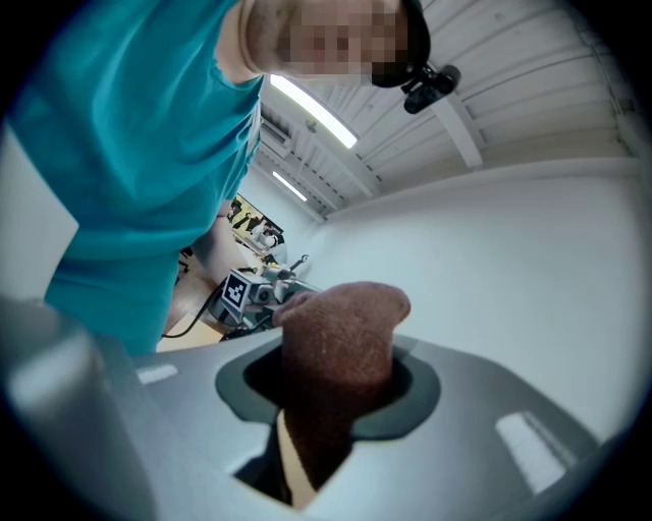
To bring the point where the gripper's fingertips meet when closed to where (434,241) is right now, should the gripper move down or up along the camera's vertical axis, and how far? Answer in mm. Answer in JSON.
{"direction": "up", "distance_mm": 163}

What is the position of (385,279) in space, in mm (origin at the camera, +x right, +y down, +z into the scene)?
(486, 196, 1245)

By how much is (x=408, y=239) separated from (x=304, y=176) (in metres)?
3.04

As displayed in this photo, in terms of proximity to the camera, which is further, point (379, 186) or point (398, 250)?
point (379, 186)

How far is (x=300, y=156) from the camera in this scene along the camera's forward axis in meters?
3.19

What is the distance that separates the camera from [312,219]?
450.4cm

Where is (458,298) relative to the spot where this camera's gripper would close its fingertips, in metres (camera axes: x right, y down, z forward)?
(0.721, 0.180, 0.571)

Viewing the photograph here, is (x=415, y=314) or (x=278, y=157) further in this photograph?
(x=278, y=157)

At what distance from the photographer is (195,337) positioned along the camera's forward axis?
16.10 inches

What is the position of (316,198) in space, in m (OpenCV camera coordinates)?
(-0.333, -1.668, 4.338)

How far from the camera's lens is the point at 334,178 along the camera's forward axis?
3150 millimetres

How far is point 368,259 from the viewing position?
5.302 ft

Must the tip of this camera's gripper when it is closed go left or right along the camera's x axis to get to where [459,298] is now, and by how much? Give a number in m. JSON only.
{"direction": "right", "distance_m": 0.724}

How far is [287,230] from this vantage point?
438.3 centimetres

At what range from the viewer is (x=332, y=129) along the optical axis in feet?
4.17

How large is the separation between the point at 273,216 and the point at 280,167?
1395 millimetres

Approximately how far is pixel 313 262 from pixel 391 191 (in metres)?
1.88

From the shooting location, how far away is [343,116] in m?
1.60

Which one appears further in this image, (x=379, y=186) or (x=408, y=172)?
(x=379, y=186)

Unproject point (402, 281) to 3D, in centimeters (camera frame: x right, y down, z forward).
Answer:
(56.2, 19.0, 108.1)

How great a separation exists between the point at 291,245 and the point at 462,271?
416.4 centimetres

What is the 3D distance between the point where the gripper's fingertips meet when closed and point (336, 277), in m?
1.84

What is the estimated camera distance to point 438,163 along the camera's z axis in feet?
4.31

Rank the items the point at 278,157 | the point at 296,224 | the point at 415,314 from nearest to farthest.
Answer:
the point at 415,314 < the point at 278,157 < the point at 296,224

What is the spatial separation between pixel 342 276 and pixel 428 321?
1.14 m

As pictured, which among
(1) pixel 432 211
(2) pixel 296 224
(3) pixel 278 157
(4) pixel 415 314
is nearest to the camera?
(4) pixel 415 314

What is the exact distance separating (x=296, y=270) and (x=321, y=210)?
6.925ft
